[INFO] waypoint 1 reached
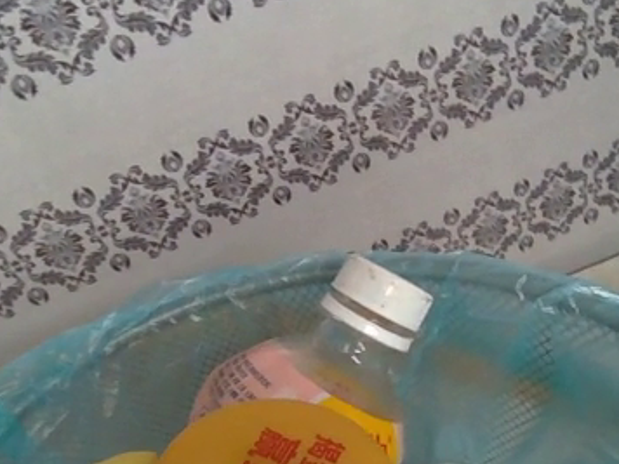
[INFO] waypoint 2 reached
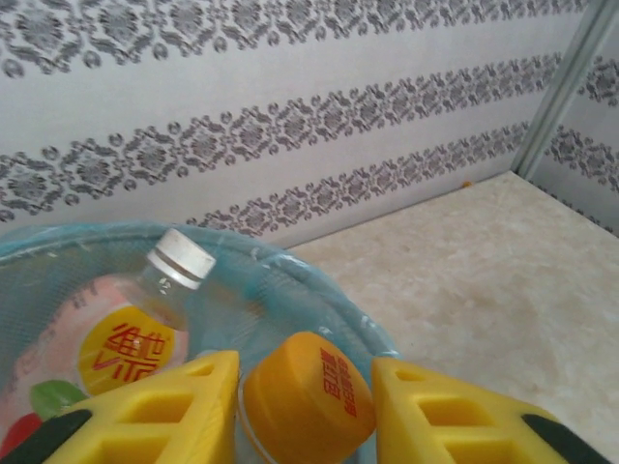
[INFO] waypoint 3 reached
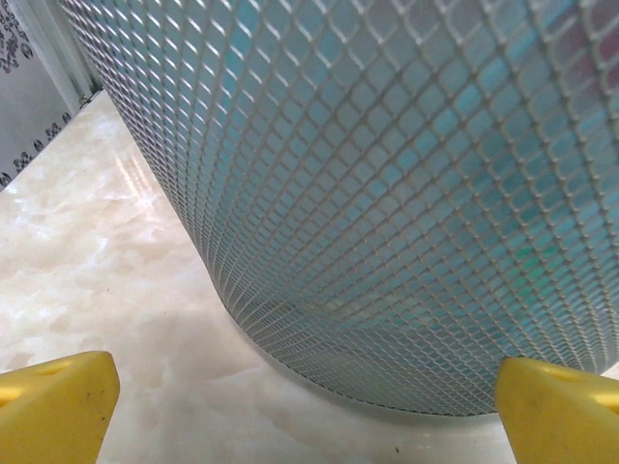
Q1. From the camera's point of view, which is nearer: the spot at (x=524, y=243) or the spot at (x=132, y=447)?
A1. The spot at (x=524, y=243)

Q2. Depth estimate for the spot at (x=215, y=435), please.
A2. 14.8 cm

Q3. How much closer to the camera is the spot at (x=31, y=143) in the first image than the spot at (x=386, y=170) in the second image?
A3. 24.2 cm

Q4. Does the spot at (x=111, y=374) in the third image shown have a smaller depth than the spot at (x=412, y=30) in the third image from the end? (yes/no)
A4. Yes

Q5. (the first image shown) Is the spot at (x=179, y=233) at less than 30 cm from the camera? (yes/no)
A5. No

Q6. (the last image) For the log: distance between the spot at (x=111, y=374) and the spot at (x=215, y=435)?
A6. 7.2 cm

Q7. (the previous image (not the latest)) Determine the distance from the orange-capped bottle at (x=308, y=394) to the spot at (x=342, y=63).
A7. 46.0 cm

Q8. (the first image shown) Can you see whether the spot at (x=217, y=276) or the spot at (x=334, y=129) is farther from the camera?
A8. The spot at (x=334, y=129)

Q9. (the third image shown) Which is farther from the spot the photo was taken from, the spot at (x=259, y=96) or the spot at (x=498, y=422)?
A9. The spot at (x=498, y=422)

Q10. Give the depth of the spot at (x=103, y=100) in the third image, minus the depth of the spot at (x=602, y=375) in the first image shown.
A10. 17.9 cm

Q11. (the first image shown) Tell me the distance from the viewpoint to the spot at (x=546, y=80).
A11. 49.5 cm

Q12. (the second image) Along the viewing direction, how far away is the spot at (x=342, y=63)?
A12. 46.6 cm

